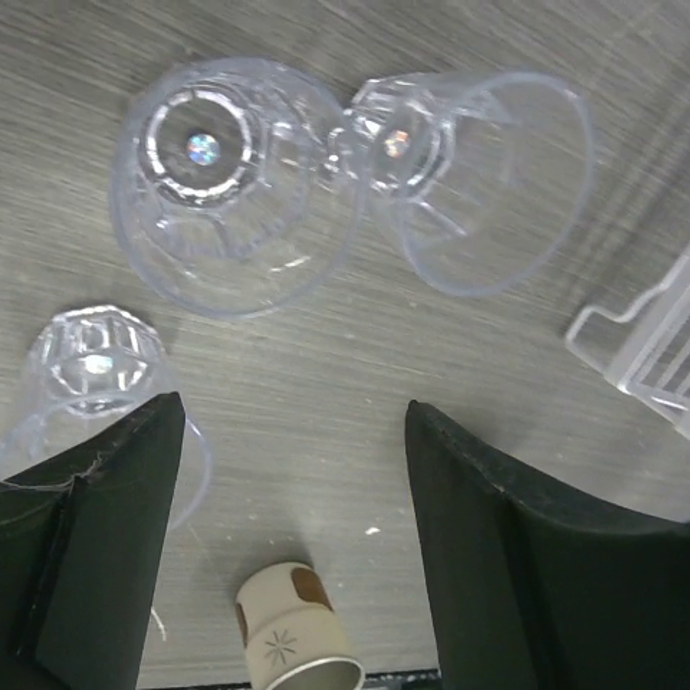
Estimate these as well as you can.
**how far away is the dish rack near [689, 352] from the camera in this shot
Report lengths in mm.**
451 mm

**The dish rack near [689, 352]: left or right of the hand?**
right

